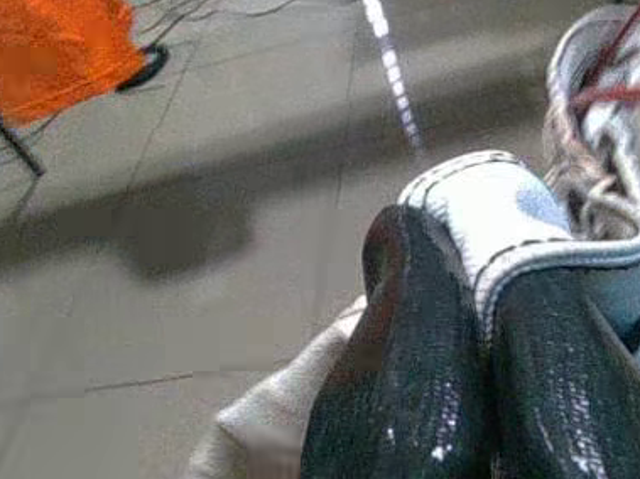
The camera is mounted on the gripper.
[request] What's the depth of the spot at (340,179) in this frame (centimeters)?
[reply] 127.5
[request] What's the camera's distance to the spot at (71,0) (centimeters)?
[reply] 81.7
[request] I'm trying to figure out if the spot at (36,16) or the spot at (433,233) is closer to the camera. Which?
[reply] spot at (433,233)
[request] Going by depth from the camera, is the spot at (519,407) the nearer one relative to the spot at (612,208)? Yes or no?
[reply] Yes
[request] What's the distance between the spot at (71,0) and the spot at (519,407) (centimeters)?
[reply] 86.7
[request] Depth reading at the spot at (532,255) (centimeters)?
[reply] 7.6
